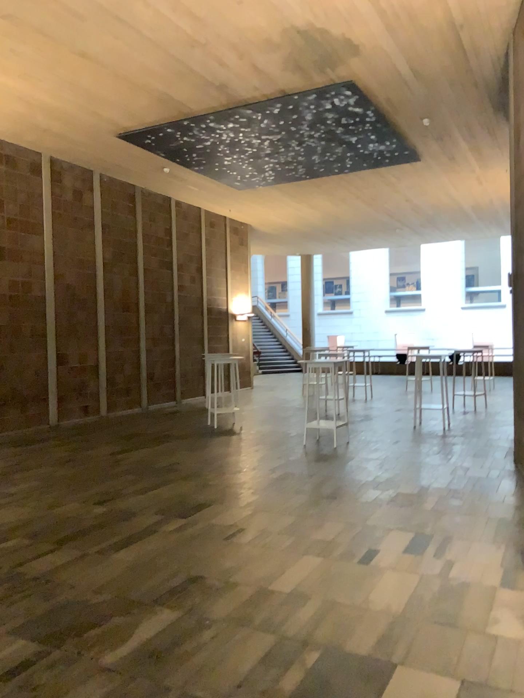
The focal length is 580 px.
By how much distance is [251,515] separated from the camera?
15.9 feet

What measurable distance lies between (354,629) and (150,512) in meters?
2.42

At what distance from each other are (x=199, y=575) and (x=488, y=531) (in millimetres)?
2198

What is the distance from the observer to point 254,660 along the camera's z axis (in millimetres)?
2730

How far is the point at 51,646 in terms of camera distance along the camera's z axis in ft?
9.47

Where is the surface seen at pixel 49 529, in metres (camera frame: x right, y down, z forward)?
(-1.67, 1.42, 4.54)

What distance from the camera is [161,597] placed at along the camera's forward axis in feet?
11.2

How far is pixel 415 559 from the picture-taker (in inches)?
154

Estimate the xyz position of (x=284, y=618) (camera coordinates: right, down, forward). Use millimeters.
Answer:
(112, 1467, 3127)

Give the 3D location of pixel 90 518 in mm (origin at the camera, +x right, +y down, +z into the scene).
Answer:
(-1429, 1414, 4793)

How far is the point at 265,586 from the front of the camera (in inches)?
139

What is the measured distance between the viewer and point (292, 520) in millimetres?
4707

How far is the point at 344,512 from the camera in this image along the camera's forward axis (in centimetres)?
486

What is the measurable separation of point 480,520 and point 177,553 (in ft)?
7.75

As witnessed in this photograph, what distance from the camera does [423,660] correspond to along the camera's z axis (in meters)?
2.71
